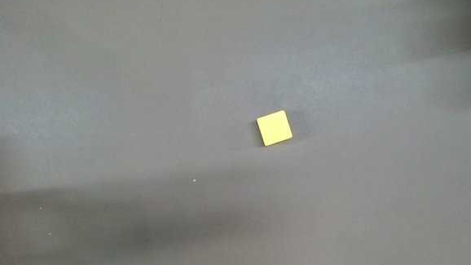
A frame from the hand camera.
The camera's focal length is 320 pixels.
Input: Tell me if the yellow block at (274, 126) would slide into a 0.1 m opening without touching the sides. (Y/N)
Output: Y.
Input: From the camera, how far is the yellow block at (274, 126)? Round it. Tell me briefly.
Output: The yellow block at (274, 126) has a depth from the camera of 0.53 m.
